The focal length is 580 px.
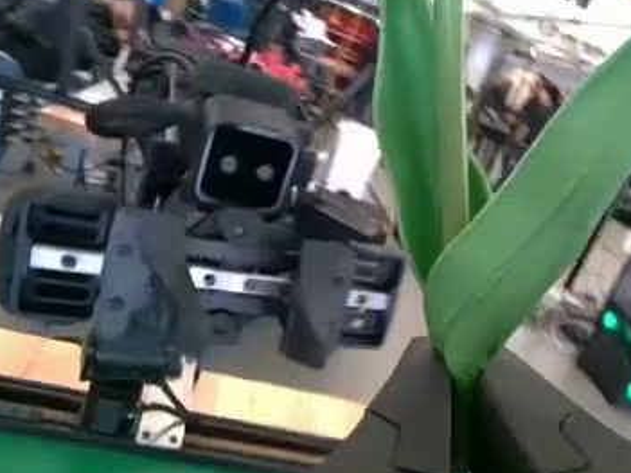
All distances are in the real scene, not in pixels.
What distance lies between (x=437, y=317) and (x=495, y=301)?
10 mm

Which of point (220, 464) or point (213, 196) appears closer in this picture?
point (213, 196)

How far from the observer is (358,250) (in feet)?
1.001

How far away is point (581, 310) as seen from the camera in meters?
3.711

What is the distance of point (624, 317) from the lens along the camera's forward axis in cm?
305.4

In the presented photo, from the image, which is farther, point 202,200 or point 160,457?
point 160,457

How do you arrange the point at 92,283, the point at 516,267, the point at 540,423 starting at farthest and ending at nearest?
the point at 92,283
the point at 516,267
the point at 540,423

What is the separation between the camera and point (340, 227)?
0.996 ft

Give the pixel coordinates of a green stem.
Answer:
(441, 146)

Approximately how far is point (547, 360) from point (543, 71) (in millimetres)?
2629

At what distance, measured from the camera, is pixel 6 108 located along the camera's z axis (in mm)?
1905

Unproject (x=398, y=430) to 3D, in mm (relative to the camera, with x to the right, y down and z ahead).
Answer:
(10, 23, 67)

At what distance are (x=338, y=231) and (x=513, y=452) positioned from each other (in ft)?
0.798

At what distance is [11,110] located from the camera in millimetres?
1911

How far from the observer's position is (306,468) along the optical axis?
0.706 m

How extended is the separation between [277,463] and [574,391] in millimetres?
2732

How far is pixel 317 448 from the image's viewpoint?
2.428 feet

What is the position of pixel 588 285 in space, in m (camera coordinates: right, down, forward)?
(2.017, 0.355, 4.092)
